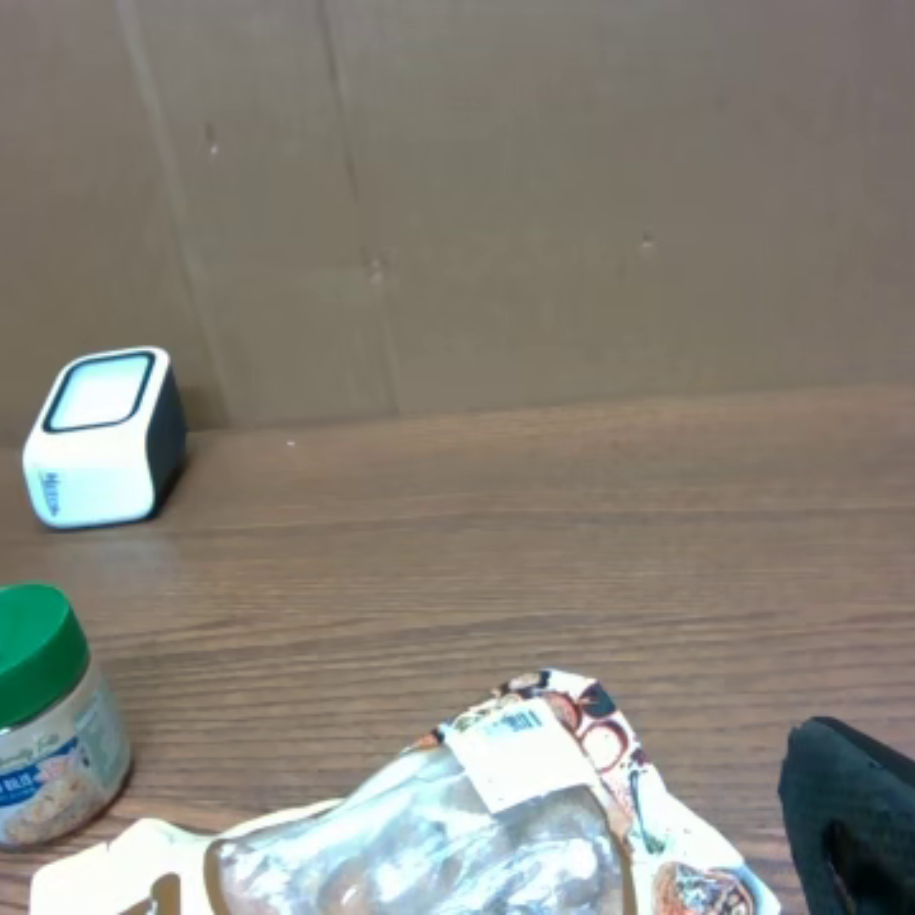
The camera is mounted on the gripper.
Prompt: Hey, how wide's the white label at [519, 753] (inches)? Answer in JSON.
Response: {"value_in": 1.5}

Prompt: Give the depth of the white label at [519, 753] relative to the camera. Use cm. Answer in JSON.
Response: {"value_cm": 28.4}

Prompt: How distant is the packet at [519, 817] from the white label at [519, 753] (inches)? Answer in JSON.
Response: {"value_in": 1.0}

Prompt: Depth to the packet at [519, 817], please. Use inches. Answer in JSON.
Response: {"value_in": 10.3}

